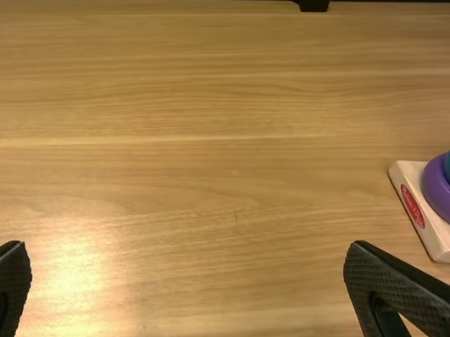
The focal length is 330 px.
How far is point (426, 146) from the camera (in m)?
0.314
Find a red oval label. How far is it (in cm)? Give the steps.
Position in the image: (413, 207)
Edge pixels: (401, 184), (423, 228)
Apparent size = √((423 − 401)² + (228 − 184)²) = 49 px
True size ≈ 3.6 cm
Depth = focal length × true size / apparent size = 330 × 3.6 / 49 = 24.2 cm
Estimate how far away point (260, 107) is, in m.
0.349
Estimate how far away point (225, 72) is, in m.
0.397
